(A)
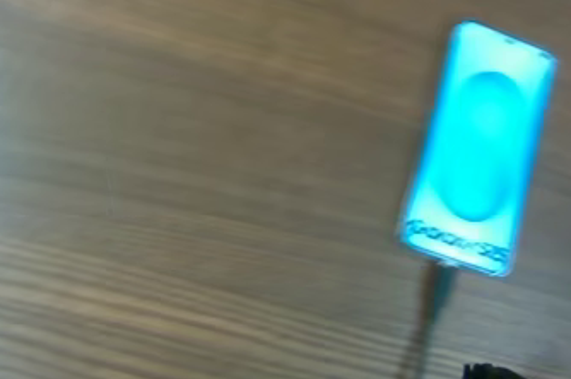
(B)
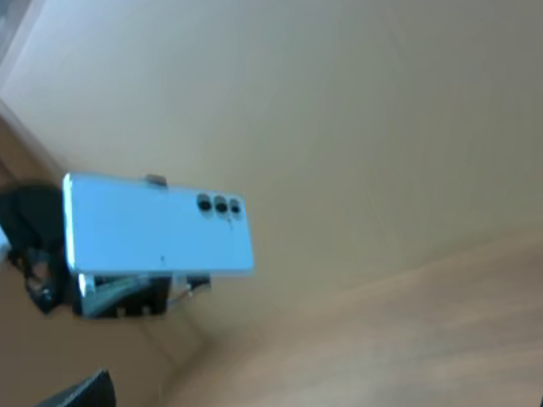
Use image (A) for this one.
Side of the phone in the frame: right.
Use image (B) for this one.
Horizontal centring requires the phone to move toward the right.
